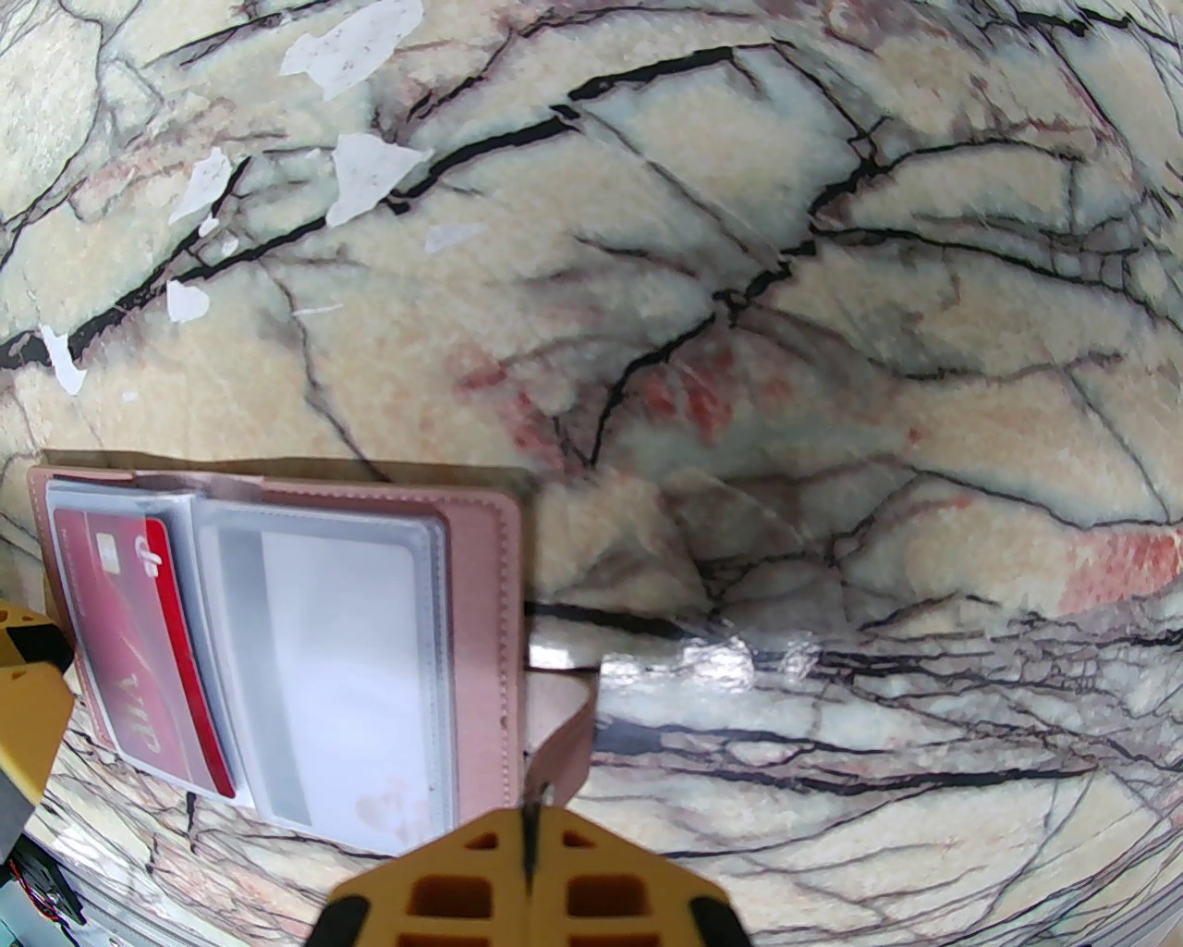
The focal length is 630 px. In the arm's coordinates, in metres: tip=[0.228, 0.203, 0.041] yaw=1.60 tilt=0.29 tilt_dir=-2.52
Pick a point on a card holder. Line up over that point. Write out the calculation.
Card holder: at (480, 647)
Where the gripper would land: (577, 661)
Error right in the image ≈ -0.019 m
Error up in the image ≈ 0.007 m
Image right, in the arm's axes = (cos(yaw), sin(yaw)) = (cos(1.60), sin(1.60)) = (-0.029, 1.000)
Image up, in the arm's axes = (-sin(yaw), cos(yaw)) = (-1.000, -0.029)
Move = error right × image right + error up × image up = -0.019 × (-0.029, 1.000) + 0.007 × (-1.000, -0.029) = (-0.006, -0.019) m
New position = tip + move = (0.228, 0.203) + (-0.006, -0.019) = (0.222, 0.184) m
Length of the move = √((-0.006)² + (-0.019)²) = 0.01992 m
Already lined up (within 0.02 m)? 0.01992 < 0.02, so yes
